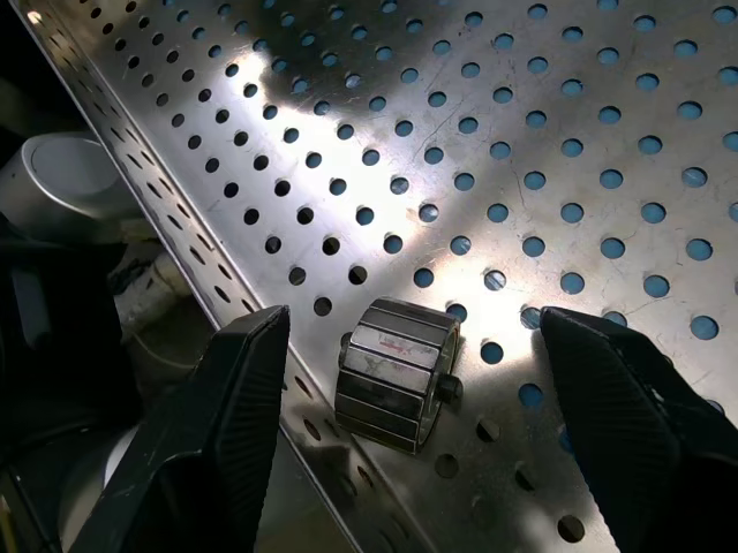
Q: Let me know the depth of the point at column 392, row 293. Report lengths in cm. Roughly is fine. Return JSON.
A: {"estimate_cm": 13}
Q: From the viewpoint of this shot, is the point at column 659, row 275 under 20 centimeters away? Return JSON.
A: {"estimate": true}
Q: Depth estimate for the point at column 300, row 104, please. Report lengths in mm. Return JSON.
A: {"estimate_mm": 160}
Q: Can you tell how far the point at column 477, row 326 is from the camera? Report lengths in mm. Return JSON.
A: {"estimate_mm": 120}
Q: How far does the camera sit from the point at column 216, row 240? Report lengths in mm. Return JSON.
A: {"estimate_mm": 154}
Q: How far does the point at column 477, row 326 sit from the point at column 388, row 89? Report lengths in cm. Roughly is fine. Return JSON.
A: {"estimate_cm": 8}
